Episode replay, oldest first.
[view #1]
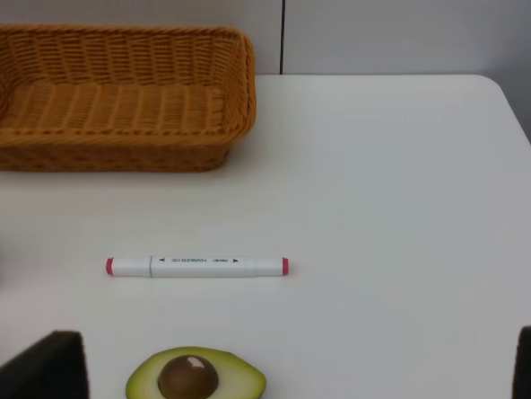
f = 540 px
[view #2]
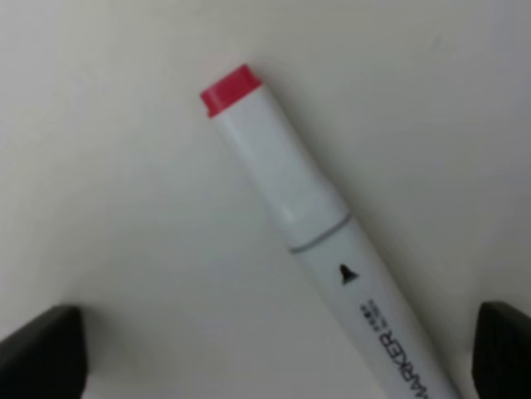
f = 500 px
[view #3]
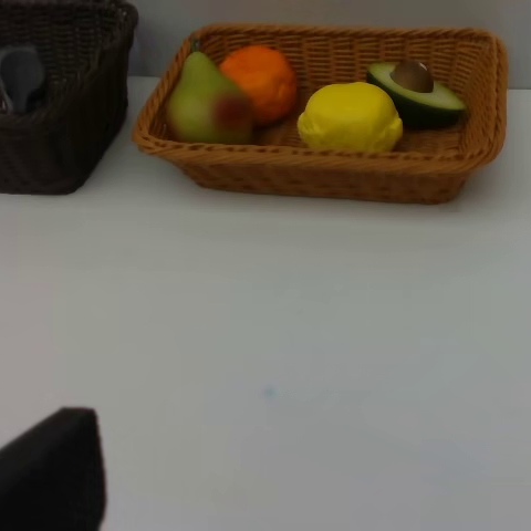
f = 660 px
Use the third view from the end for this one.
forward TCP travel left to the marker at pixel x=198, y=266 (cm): 31
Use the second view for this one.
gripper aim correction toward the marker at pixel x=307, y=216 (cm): right by 0 and up by 3
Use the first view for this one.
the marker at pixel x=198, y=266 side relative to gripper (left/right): left
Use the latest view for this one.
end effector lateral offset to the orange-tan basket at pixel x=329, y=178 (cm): left by 2
